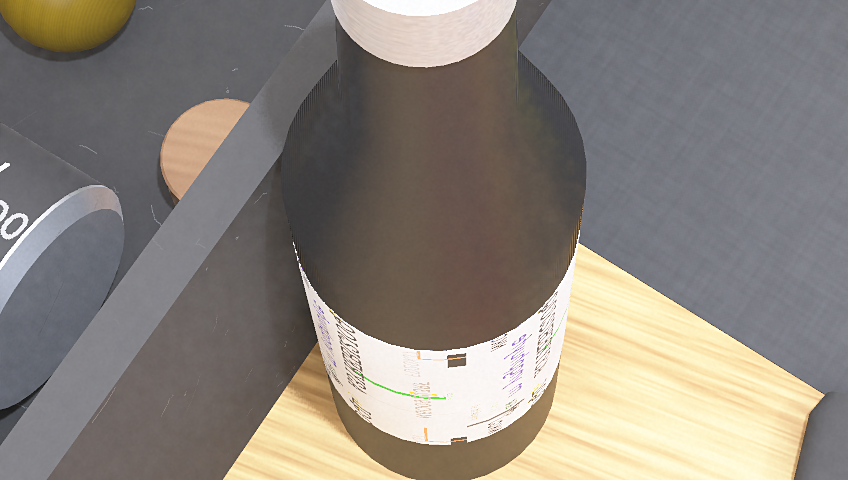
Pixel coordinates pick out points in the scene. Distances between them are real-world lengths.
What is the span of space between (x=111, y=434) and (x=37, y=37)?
158 millimetres

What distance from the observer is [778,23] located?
0.526 meters

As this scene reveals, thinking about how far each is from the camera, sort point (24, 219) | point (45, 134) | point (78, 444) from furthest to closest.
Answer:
point (45, 134) > point (24, 219) > point (78, 444)

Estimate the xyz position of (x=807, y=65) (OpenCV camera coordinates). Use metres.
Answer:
(0.108, -0.049, 0.521)

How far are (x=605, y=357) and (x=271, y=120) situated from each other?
144mm

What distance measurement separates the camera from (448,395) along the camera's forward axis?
40.5cm

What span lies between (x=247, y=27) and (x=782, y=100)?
0.498ft

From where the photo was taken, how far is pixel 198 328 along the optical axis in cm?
39.7

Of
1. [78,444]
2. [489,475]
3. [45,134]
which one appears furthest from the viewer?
[45,134]

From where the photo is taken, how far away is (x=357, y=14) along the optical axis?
0.278 meters

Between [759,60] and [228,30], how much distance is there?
150mm

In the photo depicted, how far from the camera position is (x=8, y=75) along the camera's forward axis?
52.3 cm

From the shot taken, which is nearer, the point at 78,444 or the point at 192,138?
the point at 78,444

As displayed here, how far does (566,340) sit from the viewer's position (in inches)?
19.48

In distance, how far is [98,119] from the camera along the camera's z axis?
0.517 metres

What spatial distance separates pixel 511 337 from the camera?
1.245ft

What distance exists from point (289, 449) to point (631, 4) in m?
0.160

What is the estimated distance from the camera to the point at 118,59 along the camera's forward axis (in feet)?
1.718

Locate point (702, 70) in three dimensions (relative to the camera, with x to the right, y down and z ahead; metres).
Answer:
(0.078, -0.048, 0.521)

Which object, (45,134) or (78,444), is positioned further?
(45,134)

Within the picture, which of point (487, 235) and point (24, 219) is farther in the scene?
point (24, 219)

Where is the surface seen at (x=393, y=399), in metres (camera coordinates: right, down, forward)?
(-0.007, 0.036, 0.414)

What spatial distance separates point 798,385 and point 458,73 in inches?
8.93
